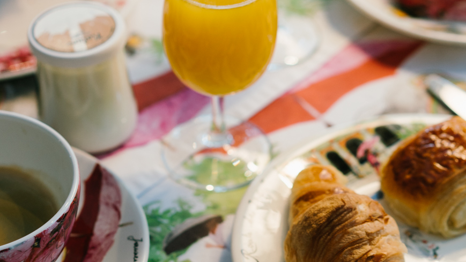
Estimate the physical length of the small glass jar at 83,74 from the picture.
8.3 cm.
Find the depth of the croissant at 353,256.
48.4 cm.
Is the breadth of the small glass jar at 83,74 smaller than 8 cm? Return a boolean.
True
